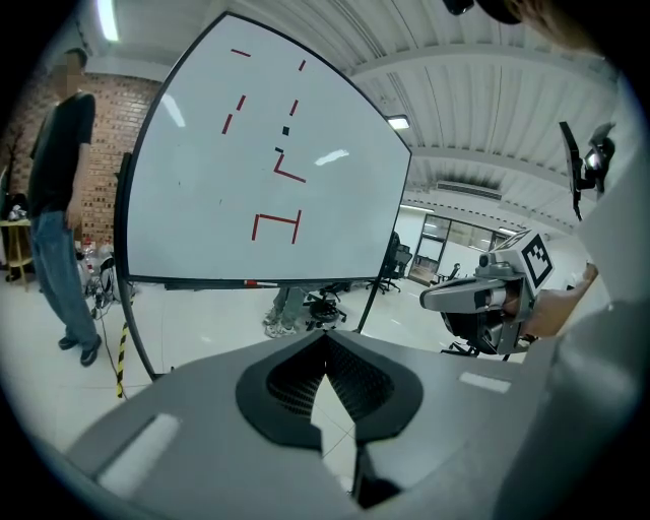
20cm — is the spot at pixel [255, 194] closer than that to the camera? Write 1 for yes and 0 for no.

0

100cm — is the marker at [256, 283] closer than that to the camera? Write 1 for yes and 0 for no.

1

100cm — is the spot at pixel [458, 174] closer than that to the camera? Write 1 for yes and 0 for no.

0

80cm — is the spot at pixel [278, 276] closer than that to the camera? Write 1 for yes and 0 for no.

1

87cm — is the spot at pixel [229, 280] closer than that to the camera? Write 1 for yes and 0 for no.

1

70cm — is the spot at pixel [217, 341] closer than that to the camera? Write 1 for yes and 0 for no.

0

